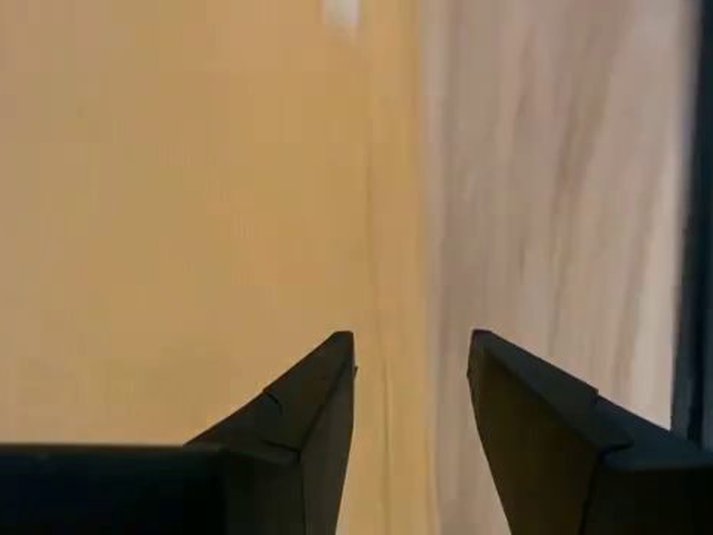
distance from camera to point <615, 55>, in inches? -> The camera is 7.5 in from point <615, 55>.
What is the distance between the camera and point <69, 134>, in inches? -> I'd say 6.9 in.
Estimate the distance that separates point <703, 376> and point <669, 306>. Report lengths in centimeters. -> About 3.4 cm apart.
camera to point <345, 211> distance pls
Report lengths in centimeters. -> It's roughly 18.6 cm from the lens.
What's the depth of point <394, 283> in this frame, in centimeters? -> Estimated at 18.8 cm.
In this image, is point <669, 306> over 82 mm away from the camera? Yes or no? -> yes
